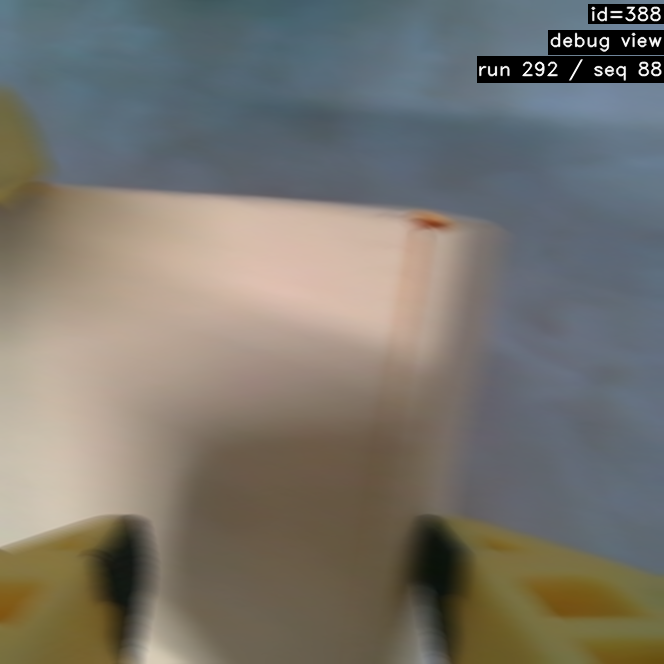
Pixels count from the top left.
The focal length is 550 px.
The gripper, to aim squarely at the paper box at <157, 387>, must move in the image up.
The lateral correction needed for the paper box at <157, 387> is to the left.
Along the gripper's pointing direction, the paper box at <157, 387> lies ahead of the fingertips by 18 millimetres.
